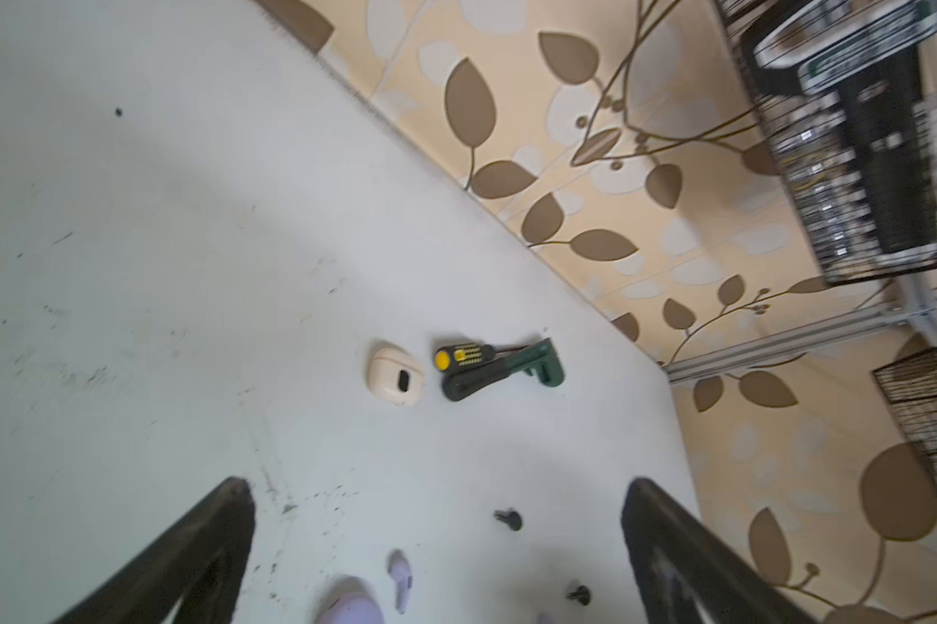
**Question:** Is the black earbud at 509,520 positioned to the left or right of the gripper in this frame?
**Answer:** right

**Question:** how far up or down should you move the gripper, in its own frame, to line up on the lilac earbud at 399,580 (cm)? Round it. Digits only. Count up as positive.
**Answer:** -23

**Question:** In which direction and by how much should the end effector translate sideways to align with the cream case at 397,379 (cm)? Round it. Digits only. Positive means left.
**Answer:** 3

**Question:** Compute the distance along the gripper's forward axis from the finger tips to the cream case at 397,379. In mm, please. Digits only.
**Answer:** 206

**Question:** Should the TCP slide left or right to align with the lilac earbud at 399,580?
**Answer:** left

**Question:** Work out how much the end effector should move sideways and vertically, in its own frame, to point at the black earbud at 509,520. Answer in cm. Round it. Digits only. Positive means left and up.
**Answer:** (-7, -29)

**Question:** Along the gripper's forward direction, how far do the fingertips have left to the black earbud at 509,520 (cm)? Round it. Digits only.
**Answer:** 18

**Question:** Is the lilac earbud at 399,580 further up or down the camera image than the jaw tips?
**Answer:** down

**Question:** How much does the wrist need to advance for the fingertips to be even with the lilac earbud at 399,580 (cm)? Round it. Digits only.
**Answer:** 10

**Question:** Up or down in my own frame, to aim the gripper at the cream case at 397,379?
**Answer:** down

